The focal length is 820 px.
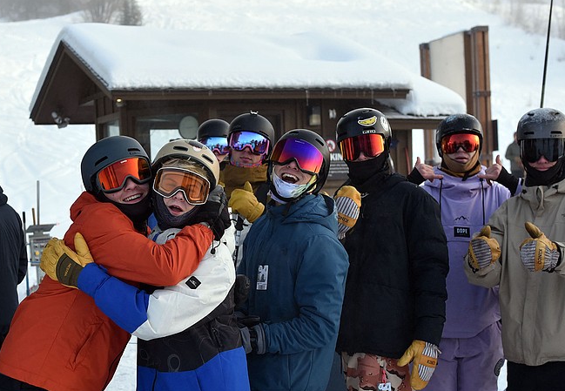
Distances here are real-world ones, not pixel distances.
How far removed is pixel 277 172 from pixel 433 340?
113cm

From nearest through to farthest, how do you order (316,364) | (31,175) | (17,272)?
(316,364) → (17,272) → (31,175)

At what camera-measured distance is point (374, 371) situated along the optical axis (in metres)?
4.07

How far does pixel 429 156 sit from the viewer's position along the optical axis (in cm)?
1796

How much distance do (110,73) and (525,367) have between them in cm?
685

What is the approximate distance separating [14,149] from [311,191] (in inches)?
1114

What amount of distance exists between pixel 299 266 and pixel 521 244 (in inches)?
45.8

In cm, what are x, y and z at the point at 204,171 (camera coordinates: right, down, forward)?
(-31, -10, 328)

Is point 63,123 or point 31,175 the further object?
point 31,175

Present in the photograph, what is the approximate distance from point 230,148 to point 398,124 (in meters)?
6.53

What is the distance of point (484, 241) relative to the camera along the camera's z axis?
167 inches

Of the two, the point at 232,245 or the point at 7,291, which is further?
the point at 7,291

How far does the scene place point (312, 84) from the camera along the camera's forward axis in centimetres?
1071

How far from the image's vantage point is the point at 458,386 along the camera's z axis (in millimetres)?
4828

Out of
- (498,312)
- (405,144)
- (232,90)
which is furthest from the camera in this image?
(405,144)

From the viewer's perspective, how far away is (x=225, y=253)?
326 centimetres

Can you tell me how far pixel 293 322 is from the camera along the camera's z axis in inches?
144

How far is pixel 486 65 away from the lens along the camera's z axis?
13.0m

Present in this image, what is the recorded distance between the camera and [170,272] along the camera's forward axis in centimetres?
304

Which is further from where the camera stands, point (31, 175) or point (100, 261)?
point (31, 175)

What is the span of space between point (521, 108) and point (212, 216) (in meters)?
40.4

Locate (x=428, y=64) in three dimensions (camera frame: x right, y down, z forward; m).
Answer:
(2.53, -2.26, 14.62)

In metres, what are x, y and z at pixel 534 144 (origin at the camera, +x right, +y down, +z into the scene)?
(1.28, -0.26, 4.29)
